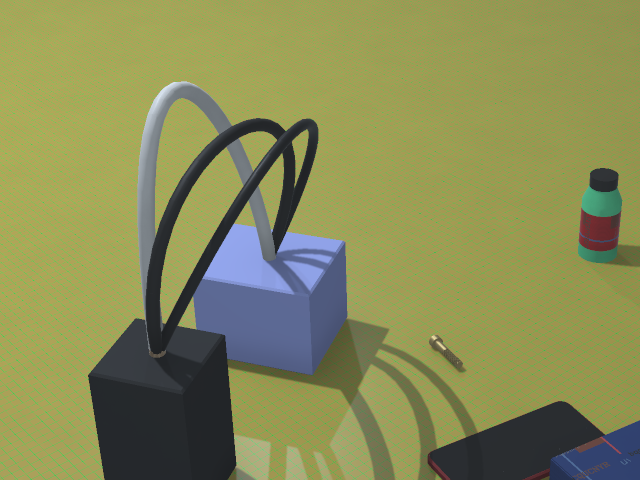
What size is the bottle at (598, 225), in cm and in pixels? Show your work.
Physical span ≈ 10.5 cm
Opposite edges: (595, 262), (605, 168)
Span in pixels = √((605 − 595)² + (262 − 168)²) = 95 px
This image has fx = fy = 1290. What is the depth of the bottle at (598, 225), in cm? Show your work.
Distance from the camera = focal length × physical span ÷ span in pixels = 1290 × 10.5 ÷ 95 = 142.6 cm
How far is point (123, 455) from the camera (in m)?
1.06
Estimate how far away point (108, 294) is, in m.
1.39
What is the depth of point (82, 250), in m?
1.47
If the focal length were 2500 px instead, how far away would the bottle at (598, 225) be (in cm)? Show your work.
Distance from the camera = focal length × physical span ÷ span in pixels = 2500 × 10.5 ÷ 95 = 276.3 cm
